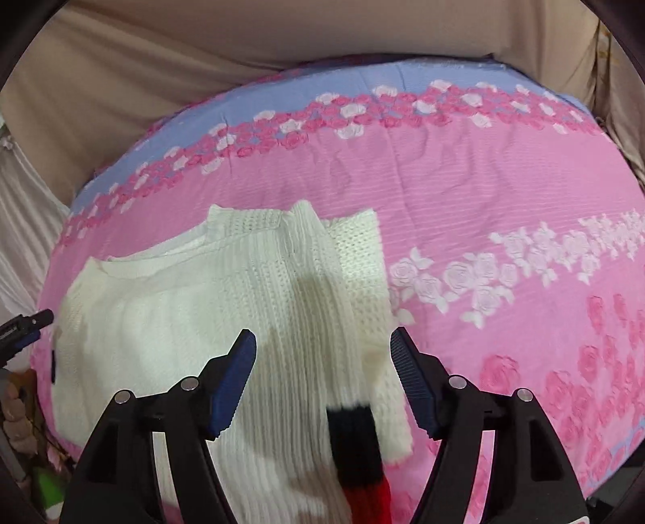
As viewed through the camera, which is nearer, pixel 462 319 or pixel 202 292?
pixel 462 319

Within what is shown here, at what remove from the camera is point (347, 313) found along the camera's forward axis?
133 mm

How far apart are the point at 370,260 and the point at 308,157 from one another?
164 millimetres

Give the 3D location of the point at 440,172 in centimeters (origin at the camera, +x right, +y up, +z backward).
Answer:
(11.8, 9.8, -21.8)

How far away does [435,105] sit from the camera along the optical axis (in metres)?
0.27

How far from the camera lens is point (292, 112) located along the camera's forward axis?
322 mm

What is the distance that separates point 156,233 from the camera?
27.0cm

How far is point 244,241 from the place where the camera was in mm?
189

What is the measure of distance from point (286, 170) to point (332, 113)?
12.7 centimetres

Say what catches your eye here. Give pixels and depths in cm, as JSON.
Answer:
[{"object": "sweater", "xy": [193, 322], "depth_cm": 17.0}]

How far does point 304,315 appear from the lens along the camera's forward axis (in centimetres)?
14.2

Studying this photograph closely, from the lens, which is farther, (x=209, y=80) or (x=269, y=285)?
(x=209, y=80)

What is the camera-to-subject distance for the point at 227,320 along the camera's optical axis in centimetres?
16.2

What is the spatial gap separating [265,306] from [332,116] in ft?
0.91

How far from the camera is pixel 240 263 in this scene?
179 mm

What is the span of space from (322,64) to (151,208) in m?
0.46

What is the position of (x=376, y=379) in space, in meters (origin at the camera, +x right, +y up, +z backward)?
(0.029, -0.061, -0.126)

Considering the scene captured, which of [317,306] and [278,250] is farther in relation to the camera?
[278,250]
